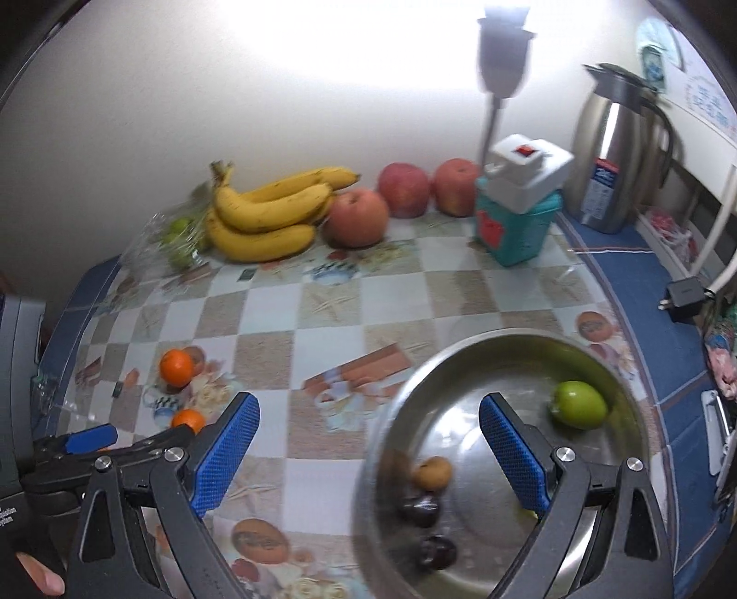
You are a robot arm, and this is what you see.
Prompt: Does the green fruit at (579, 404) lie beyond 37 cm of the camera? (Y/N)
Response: N

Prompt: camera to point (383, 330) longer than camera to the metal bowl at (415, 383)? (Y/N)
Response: Y

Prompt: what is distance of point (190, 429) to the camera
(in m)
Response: Looks like 0.153 m.

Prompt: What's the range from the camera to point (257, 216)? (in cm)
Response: Somewhere near 30.9 cm.

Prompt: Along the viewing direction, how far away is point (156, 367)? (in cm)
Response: I'd estimate 26.7 cm.

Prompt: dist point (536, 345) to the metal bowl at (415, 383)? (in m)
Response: About 0.109 m, straight-line.

